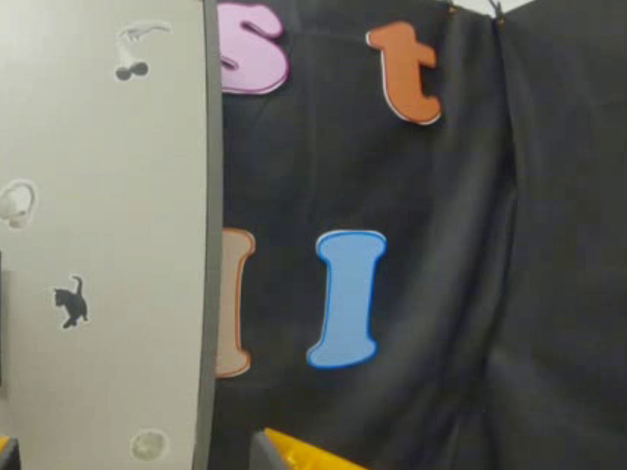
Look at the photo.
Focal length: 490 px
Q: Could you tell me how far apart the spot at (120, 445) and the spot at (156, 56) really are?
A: 489 mm
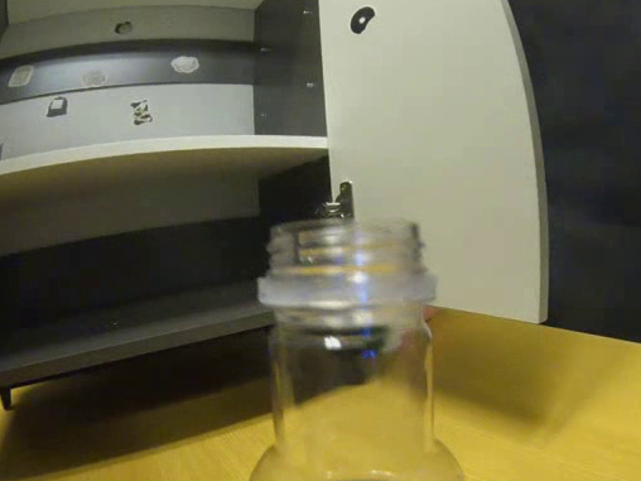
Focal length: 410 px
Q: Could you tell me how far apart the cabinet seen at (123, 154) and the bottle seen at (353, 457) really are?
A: 343 mm
